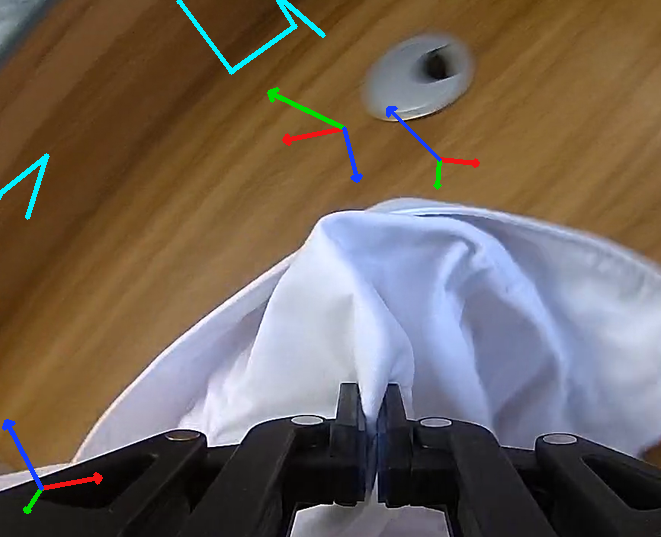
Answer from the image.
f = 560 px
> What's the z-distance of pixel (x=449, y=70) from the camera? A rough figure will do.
29 cm
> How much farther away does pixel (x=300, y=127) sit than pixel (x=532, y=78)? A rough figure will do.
7 cm
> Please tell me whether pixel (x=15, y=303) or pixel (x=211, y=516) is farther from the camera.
pixel (x=15, y=303)
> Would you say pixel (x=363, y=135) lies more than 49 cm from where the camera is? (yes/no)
no
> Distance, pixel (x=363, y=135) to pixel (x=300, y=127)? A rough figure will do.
4 cm
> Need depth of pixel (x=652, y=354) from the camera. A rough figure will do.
15 cm
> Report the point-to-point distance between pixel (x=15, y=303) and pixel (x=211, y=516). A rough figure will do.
45 cm
